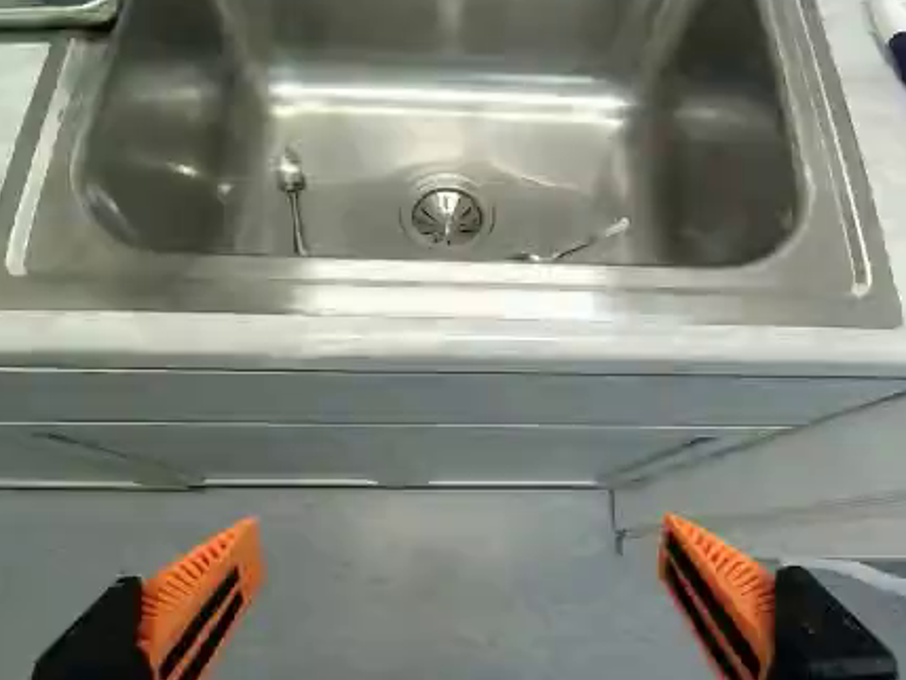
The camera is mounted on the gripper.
the round drain how wide
[mm] A rough figure will do.

94 millimeters

The round drain — depth (mm)? A rough figure will do.

608 millimeters

